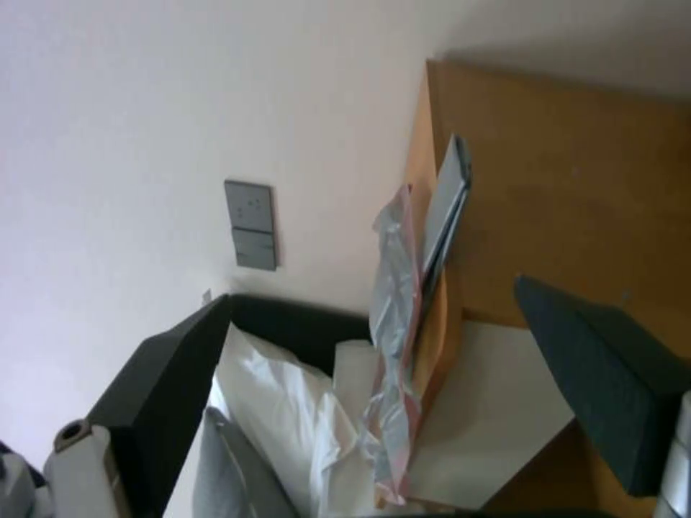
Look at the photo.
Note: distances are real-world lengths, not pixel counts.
The point at (222, 280) and the point at (425, 157): distance? 22.4in.
The point at (633, 146) — depth? 16.0in.
Please tell me the depth of the point at (222, 280) as seen from the camera. 32.0in.
Would you say the point at (404, 121) lies more than 9.1in from where the camera is? Return a boolean. True
distance camera the point at (401, 367) 11.6in.
Depth reading at the point at (425, 157)? 16.3in.
Can you tell if the point at (512, 482) is closer to the camera than the point at (282, 330)? Return a boolean. True
